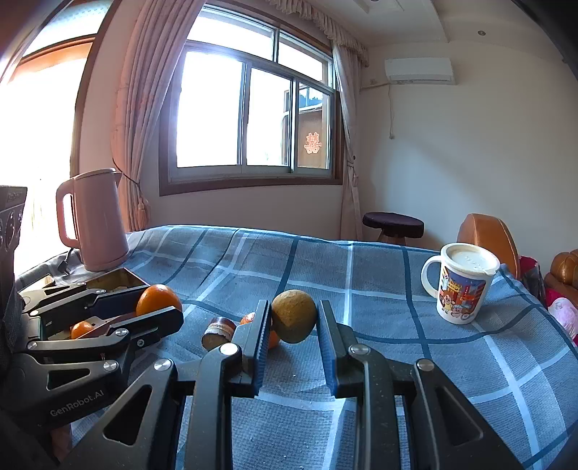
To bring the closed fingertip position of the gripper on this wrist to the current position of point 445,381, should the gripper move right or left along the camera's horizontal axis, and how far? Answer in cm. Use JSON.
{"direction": "right", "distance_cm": 5.2}

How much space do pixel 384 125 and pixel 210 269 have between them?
2.479 metres

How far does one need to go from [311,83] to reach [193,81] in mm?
1159

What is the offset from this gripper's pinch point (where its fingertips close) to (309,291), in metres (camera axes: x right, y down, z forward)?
(0.025, 0.028, 0.205)

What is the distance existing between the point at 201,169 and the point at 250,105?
0.646 meters

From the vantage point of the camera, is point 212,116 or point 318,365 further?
point 212,116

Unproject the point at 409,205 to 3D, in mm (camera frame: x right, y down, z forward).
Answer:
(1258, -467, 2108)

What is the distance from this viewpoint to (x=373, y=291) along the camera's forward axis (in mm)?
331

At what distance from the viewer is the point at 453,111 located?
144.5 centimetres

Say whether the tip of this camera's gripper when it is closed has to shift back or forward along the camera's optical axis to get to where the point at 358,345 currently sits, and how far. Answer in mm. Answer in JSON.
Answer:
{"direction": "back", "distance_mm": 50}

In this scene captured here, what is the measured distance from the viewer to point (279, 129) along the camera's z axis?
167.1 cm

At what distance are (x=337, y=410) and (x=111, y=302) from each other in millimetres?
193

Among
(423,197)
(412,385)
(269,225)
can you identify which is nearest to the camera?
(412,385)

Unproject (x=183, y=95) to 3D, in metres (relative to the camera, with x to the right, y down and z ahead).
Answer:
(-0.679, -0.963, 1.018)

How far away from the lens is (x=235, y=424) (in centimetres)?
13.3

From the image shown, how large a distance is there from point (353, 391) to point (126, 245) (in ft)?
1.878

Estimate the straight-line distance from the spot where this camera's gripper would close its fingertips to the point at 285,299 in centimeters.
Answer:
2.0

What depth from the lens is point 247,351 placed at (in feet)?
0.253

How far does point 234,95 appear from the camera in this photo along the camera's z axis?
127.7 centimetres

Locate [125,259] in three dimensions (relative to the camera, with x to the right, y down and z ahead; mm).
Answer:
(-402, 26, 425)

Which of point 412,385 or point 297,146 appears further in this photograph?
point 297,146

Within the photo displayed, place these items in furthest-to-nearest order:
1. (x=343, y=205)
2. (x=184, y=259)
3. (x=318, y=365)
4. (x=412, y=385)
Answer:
(x=343, y=205), (x=184, y=259), (x=318, y=365), (x=412, y=385)

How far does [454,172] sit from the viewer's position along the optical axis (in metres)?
1.663

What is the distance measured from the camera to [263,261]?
38.8 cm

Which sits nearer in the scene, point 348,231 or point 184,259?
point 184,259

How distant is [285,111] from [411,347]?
1950 mm

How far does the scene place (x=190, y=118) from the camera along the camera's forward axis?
1117mm
